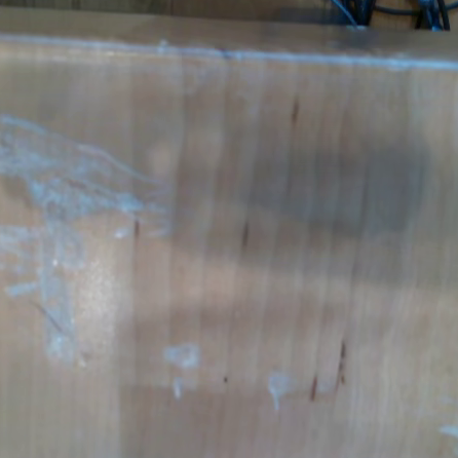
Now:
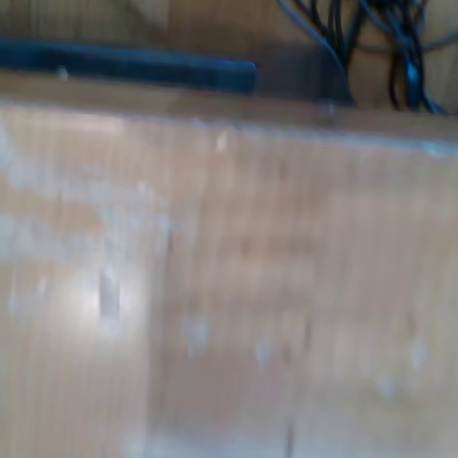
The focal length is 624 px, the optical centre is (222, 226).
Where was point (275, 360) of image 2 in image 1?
[296, 393]
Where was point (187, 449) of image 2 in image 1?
out of view
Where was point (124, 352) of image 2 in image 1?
[84, 385]
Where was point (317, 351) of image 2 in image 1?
[355, 379]
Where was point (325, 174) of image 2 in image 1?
[363, 118]
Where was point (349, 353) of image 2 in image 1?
[402, 382]
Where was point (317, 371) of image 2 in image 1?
[356, 406]
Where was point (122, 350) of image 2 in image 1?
[81, 383]
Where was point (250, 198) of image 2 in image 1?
[250, 161]
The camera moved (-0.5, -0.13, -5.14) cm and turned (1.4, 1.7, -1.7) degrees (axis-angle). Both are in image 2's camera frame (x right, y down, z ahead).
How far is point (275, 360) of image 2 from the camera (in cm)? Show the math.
Same point in image 1: (296, 393)
Lens distortion: small
Without the rotation = (296, 393) rotated by (-1.4, -1.7, 1.7) degrees = (273, 411)
Disparity in y = 411 - 360 = 51 px
Pixels from centre = 411 - 226 = 185 px
Depth = (focal length × move down - pixels from centre × move ahead) / disparity = (624 × (-0.13) - 185 × (-5.14)) / 51 = (-81.12 - (-950.9)) / 51 = 869.78 / 51 = 17.1 cm
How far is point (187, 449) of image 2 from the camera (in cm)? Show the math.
Same point in image 1: out of view, so can't triangulate
Estimated depth ≈ 18.8 cm
